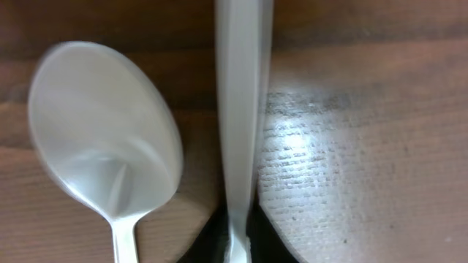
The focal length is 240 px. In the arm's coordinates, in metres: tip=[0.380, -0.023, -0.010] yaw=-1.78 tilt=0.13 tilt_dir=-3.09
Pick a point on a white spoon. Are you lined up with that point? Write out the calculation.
White spoon: pixel (104, 132)
Going straight down, the gripper lands at: (233, 215)
Offset right in the image ~ -0.038 m
Offset up in the image ~ 0.042 m
Image right, in the arm's axes = (cos(yaw), sin(yaw)) = (cos(-1.78), sin(-1.78)) = (-0.208, -0.978)
Image up, in the arm's axes = (-sin(yaw), cos(yaw)) = (0.978, -0.208)
Move = offset right * image right + offset up * image up = -0.038 * (-0.208, -0.978) + 0.042 * (0.978, -0.208) = (0.049, 0.028) m
Goal = tip + move = (0.380, -0.023) + (0.049, 0.028) = (0.429, 0.005) m
Length of the move = sqrt(0.049**2 + 0.028**2) = 0.056 m
Lined up (within 0.02 m)? 0.056 >= 0.02, so no
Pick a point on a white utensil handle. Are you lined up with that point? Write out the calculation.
White utensil handle: pixel (127, 237)
Going straight down, the gripper lands at: (233, 215)
Offset right in the image ~ -0.046 m
Offset up in the image ~ -0.014 m
Image right, in the arm's axes = (cos(yaw), sin(yaw)) = (cos(-1.78), sin(-1.78)) = (-0.208, -0.978)
Image up, in the arm's axes = (-sin(yaw), cos(yaw)) = (0.978, -0.208)
Move = offset right * image right + offset up * image up = -0.046 * (-0.208, -0.978) + (-0.014) * (0.978, -0.208) = (-0.004, 0.048) m
Goal = tip + move = (0.380, -0.023) + (-0.004, 0.048) = (0.376, 0.025) m
Length of the move = sqrt((-0.004)**2 + 0.048**2) = 0.048 m
Lined up (within 0.02 m)? 0.048 >= 0.02, so no
